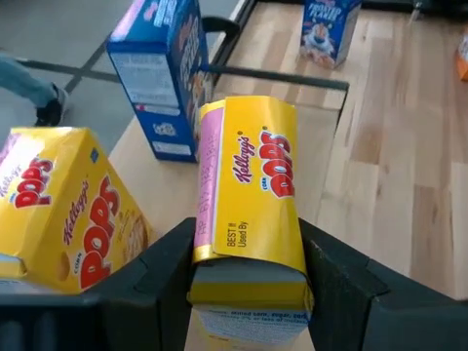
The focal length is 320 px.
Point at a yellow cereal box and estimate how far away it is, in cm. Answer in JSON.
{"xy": [53, 229], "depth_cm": 13.4}
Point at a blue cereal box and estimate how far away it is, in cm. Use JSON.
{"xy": [156, 45], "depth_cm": 18.7}
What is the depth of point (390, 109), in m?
0.483
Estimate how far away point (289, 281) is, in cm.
8.1
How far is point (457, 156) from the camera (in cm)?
42.5
